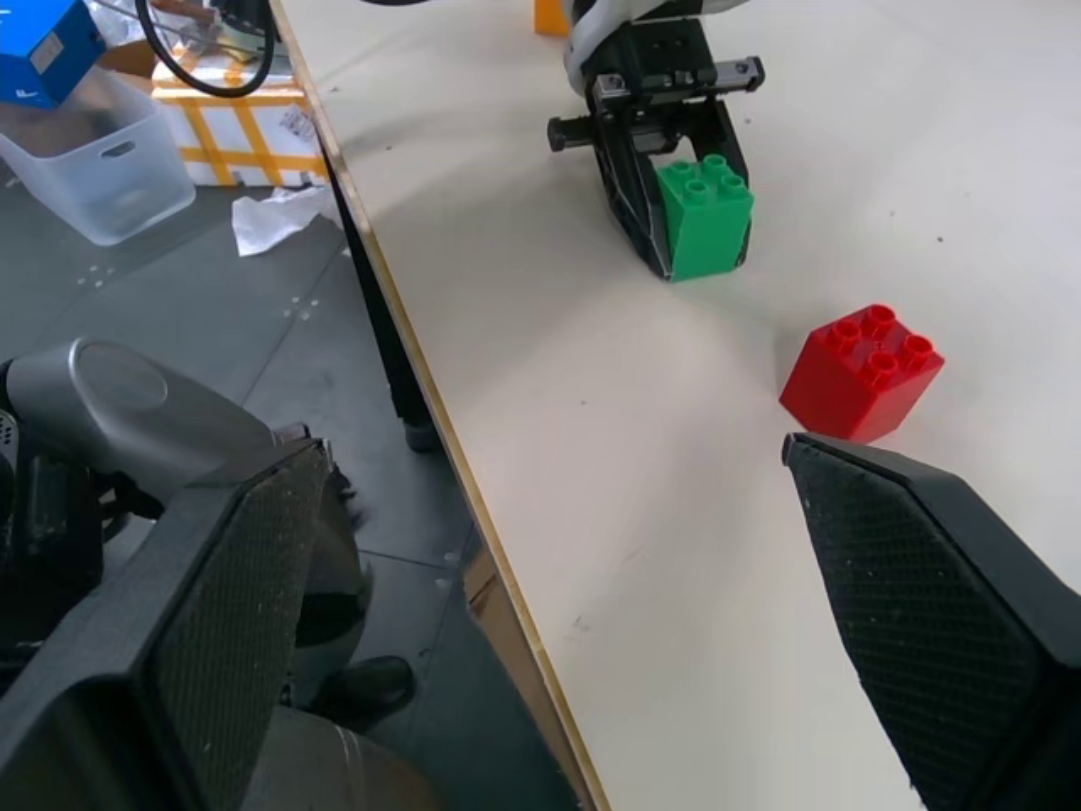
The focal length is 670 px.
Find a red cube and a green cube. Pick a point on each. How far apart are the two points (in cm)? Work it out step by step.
Red cube: at (862, 372), depth ≈ 21.0 cm
Green cube: at (706, 198), depth ≈ 26.5 cm
Difference in the image plane ≈ 7.9 cm
Depth difference = 26.5 - 21.0 = 5.5 cm
Straight-line distance = sqrt(difference in the image plane^2 + depth difference^2) = sqrt(7.9^2 + 5.5^2) = 9.6 cm
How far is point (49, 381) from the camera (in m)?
0.381
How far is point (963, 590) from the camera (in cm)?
6.5
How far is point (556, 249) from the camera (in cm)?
30.3
